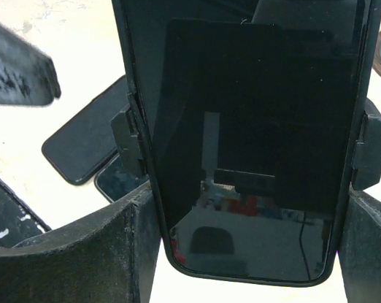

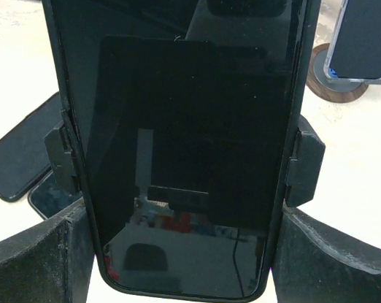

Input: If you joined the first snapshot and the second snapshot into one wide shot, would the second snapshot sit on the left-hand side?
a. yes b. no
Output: b
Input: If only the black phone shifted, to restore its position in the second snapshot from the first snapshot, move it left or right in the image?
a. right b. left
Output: b
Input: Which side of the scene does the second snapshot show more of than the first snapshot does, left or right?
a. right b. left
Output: a
